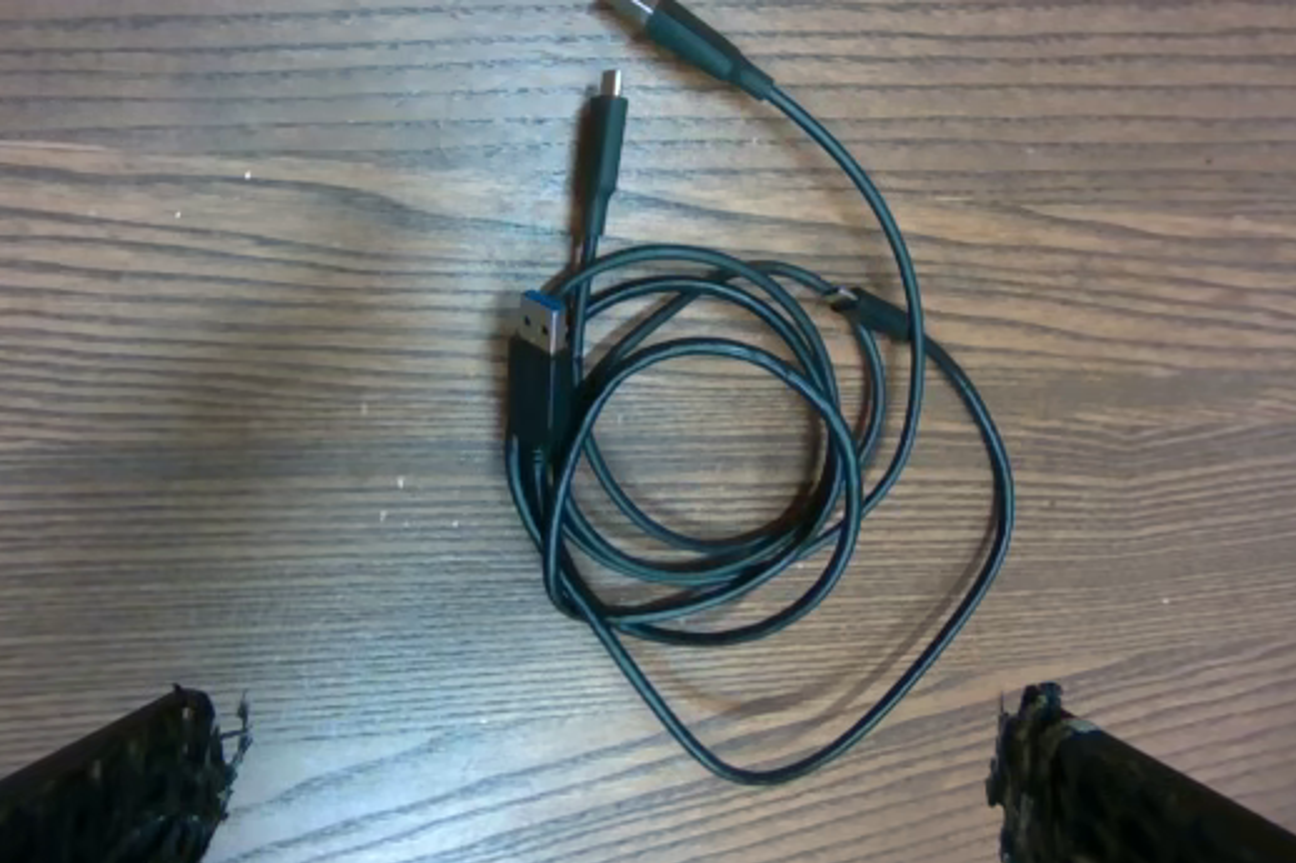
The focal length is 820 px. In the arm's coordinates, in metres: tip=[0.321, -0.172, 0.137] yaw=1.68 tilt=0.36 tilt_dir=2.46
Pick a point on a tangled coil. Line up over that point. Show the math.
Tangled coil: pixel (539, 411)
Where the gripper would land: (490, 469)
Offset right in the picture ~ 0.010 m
Offset up in the picture ~ 0.020 m
Picture right, in the arm's axes = (cos(yaw), sin(yaw)) = (cos(1.68), sin(1.68)) = (-0.109, 0.994)
Picture up, in the arm's axes = (-sin(yaw), cos(yaw)) = (-0.994, -0.109)
Move = offset right * picture right + offset up * picture up = 0.010 * (-0.109, 0.994) + 0.020 * (-0.994, -0.109) = (-0.021, 0.008) m
New position = tip + move = (0.321, -0.172) + (-0.021, 0.008) = (0.300, -0.164) m
Distance to move = sqrt((-0.021)**2 + 0.008**2) = 0.022 m
Lined up already (within 0.02 m)? 0.022 >= 0.02, so no
